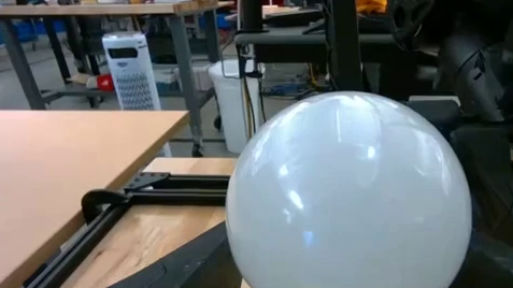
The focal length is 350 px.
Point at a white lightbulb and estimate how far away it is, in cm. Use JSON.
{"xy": [346, 211], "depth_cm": 6.4}
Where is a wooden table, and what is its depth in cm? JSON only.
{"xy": [154, 244], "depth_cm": 51.2}
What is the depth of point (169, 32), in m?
2.278
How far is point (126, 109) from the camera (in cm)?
152.1
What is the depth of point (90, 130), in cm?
89.3
